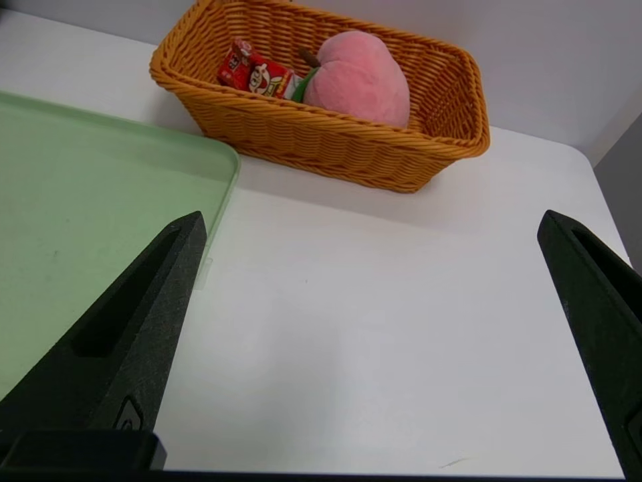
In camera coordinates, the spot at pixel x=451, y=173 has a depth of 46.8cm.
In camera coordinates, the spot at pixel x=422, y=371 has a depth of 31.4cm.
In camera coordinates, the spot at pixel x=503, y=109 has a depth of 52.8cm.
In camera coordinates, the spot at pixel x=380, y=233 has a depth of 39.4cm.
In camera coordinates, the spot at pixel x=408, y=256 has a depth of 38.3cm.
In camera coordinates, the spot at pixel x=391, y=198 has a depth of 42.7cm.
